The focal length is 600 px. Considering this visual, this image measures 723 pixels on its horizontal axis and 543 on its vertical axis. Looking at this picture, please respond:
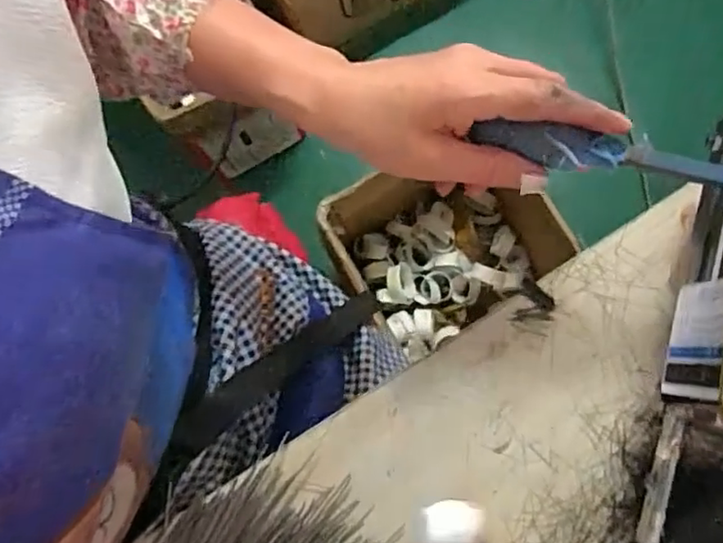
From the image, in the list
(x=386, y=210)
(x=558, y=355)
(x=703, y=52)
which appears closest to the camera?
(x=558, y=355)

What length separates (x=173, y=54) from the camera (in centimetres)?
33.4

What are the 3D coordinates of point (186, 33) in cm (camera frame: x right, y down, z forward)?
(-9.1, -12.6, 32.6)

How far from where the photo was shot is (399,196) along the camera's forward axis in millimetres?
940

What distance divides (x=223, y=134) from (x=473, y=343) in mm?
757

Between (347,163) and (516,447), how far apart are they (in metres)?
0.805

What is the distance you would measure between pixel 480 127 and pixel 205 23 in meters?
0.155

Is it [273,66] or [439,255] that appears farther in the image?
[439,255]

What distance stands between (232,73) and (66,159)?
0.376ft

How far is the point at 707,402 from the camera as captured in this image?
0.814 feet

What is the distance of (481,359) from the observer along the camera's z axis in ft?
1.256

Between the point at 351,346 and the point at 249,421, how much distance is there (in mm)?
104

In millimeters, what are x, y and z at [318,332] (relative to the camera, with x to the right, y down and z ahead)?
(-34, 50, 500)

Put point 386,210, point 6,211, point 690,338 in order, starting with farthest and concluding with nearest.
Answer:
point 386,210 > point 690,338 > point 6,211

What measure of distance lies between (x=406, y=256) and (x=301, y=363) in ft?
1.887

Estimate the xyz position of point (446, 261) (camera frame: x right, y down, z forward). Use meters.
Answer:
(0.146, -0.017, 1.012)

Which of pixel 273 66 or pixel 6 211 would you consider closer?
pixel 6 211

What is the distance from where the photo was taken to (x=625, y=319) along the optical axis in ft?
1.228

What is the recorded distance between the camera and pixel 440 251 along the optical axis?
1.015m

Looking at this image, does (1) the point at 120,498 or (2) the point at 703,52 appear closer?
(1) the point at 120,498

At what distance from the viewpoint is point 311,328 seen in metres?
0.500

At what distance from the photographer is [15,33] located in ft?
0.668

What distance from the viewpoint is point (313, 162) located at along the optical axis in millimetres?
1110
